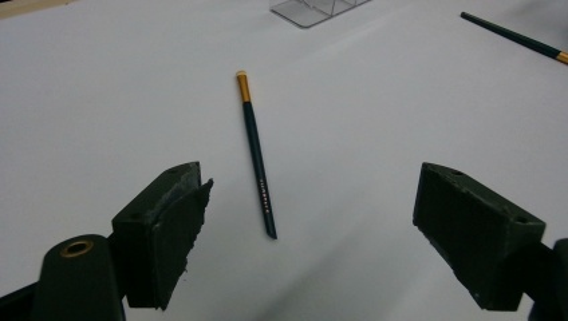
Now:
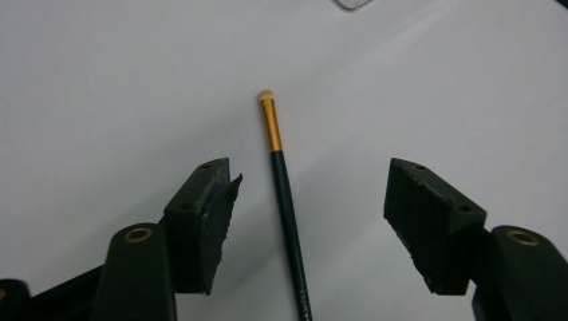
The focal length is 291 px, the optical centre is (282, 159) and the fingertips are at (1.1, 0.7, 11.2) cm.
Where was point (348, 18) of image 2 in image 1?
[304, 33]
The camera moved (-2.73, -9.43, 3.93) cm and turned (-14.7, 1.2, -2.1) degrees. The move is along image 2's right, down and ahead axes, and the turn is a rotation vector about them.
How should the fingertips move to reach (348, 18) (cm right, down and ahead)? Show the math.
Same point in image 1: (304, 33)
Lens distortion: small
Corrected for the turn = (304, 33) rotated by (14.7, -1.2, 2.1) degrees = (308, -68)
Disparity in y = -68 - 18 = -86 px
Pixels from centre = -68 - 159 = -227 px
Depth = (focal length · move down - pixels from centre · move ahead) / disparity = (291 · (-9.43) - (-227) · 3.93) / (-86) = (-2744.13 - (-892.11)) / (-86) = -1852.02 / (-86) = 21.5 cm
Right of the camera ≈ 4.9 cm
Down from the camera ≈ -10.6 cm
From the fingertips = (right, down, depth) - fingertips = (4.9, -10.6, 21.5) - (1.1, 0.7, 11.2) = (3.8, -11.3, 10.3) cm
Is that point where the fingertips would close? no
